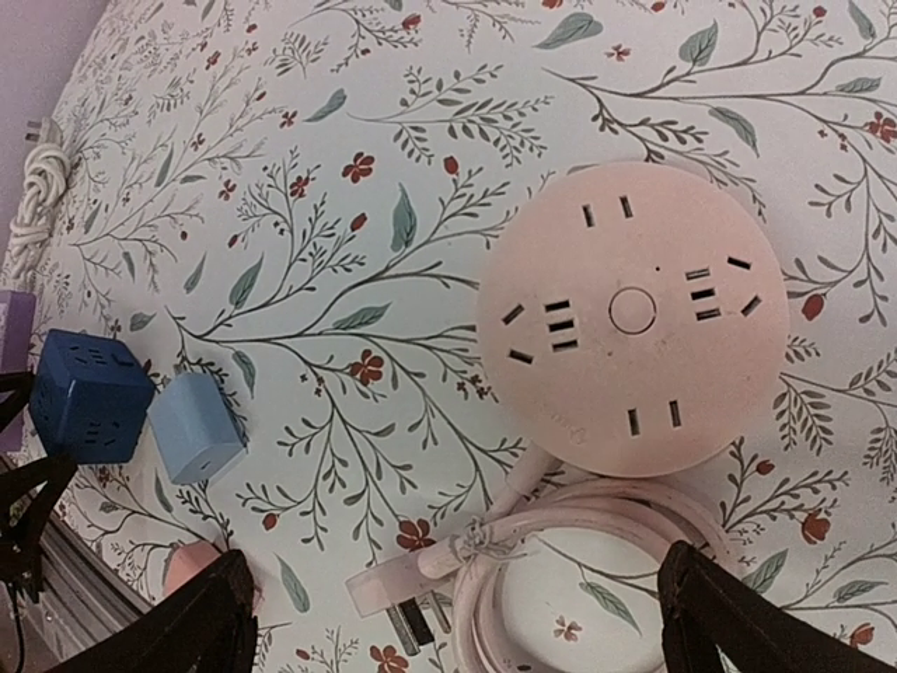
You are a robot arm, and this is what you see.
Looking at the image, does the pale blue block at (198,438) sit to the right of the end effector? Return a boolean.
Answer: false
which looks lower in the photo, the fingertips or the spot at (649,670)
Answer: the spot at (649,670)
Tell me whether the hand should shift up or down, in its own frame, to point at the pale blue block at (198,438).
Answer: down
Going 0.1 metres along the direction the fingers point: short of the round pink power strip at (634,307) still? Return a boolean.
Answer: false
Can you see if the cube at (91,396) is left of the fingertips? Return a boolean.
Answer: true
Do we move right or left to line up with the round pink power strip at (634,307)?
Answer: right
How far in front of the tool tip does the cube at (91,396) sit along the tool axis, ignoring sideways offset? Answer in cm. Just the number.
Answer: 11
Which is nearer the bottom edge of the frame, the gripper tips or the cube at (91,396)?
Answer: the gripper tips
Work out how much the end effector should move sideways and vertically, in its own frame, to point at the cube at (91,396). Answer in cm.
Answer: left 20 and down 3
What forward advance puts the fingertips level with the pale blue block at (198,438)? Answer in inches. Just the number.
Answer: 4
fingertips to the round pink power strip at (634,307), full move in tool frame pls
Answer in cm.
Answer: right 5, up 4 and forward 7
